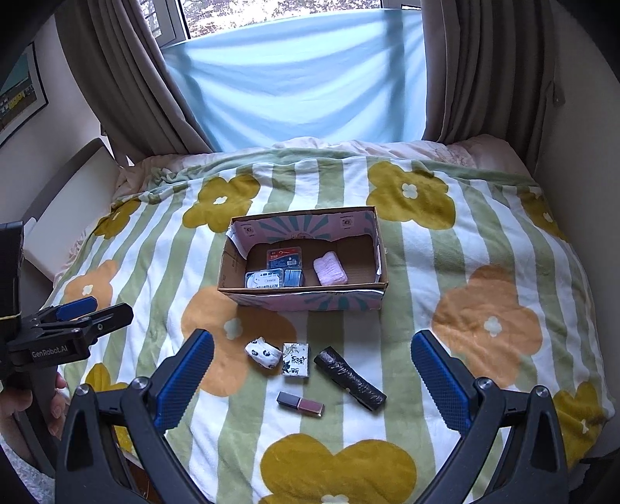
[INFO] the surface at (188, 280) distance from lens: 0.55 m
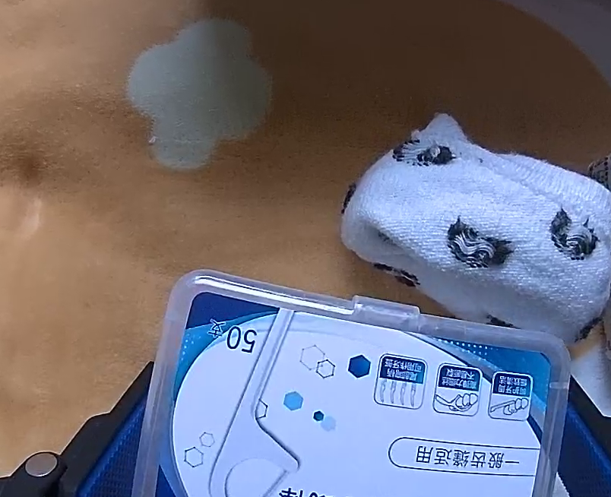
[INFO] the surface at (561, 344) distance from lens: 0.09 m
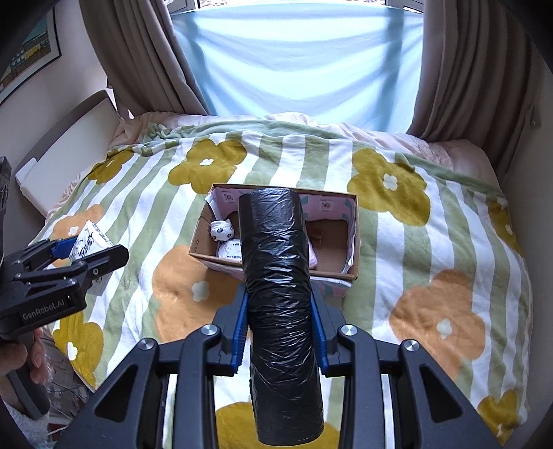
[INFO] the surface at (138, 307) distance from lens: 0.40 m
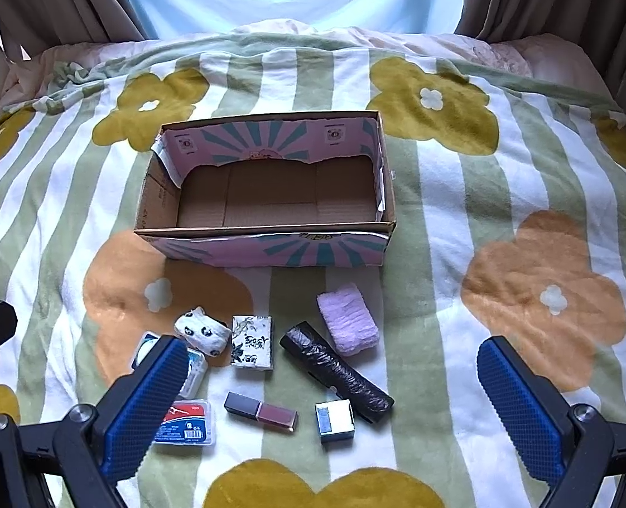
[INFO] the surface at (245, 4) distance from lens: 0.78 m
